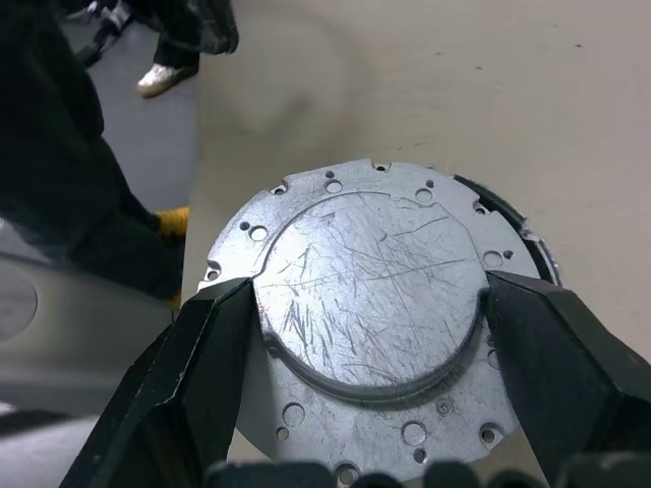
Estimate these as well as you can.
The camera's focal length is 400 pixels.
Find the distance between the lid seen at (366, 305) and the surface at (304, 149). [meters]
0.110 meters.

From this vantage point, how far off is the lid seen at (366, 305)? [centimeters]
9.4 centimeters.

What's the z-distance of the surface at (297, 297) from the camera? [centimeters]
9.7 centimeters.

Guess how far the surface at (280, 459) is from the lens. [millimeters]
82 millimeters.

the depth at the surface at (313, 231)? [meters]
0.105 meters.

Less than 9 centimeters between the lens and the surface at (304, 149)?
No.

